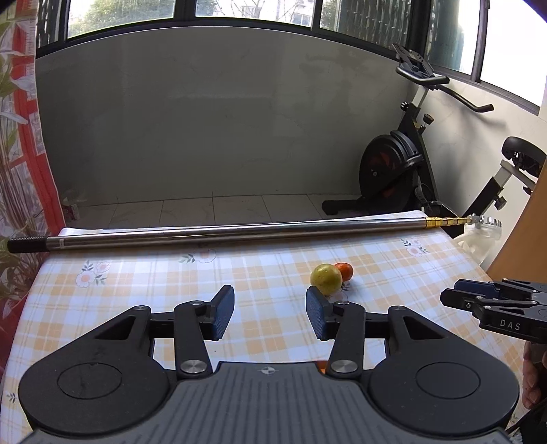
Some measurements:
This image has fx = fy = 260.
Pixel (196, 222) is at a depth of 130.2 cm.
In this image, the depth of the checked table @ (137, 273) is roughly 36.7 cm.
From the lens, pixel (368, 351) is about 30.1 cm away.
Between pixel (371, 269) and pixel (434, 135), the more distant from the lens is pixel (434, 135).
